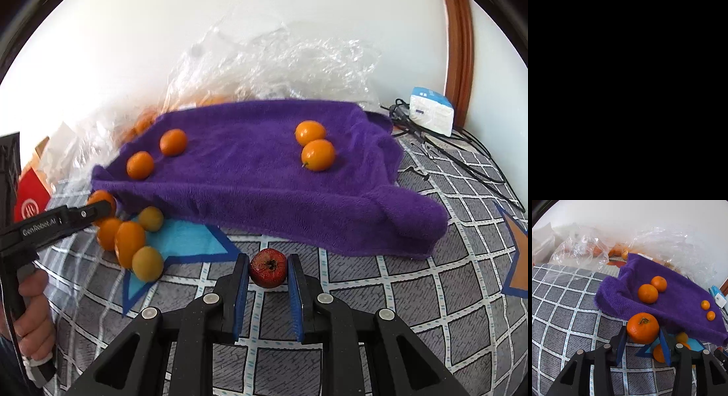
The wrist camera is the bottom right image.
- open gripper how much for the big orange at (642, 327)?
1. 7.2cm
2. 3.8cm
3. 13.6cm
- 2
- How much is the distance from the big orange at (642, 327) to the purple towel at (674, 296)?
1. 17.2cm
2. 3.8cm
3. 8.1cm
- 1
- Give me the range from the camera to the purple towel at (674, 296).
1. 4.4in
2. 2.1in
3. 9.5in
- 3
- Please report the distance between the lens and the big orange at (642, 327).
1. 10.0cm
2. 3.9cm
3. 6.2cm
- 1
